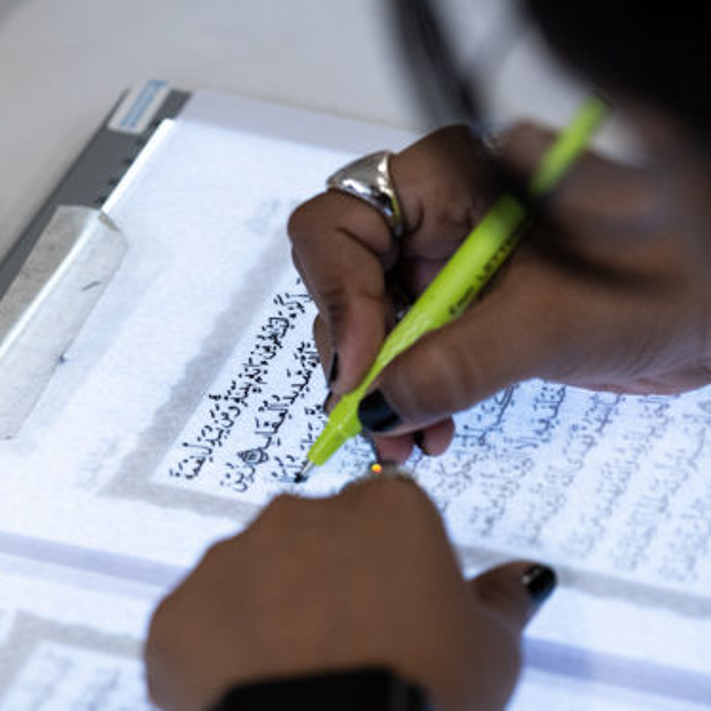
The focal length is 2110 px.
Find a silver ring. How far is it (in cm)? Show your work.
Position in the image: (371, 187)
Endpoints: (350, 162), (402, 232)
Span in pixels = sqrt((402 - 350)**2 + (232 - 162)**2) = 87 px
Physical span ~ 2.3 cm
Distance = focal length * physical span / span in pixels = 2110 * 2.3 / 87 = 55.8 cm
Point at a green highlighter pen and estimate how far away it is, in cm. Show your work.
Position in the image: (461, 276)
Endpoints: (293, 478), (601, 101)
Span in pixels = sqrt((601 - 293)**2 + (478 - 101)**2) = 487 px
Physical span ~ 12.2 cm
Distance = focal length * physical span / span in pixels = 2110 * 12.2 / 487 = 52.9 cm
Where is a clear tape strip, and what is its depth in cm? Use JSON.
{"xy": [31, 327], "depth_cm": 57.6}
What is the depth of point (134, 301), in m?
0.588
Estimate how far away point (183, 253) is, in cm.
60.3
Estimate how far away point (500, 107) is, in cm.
42.8
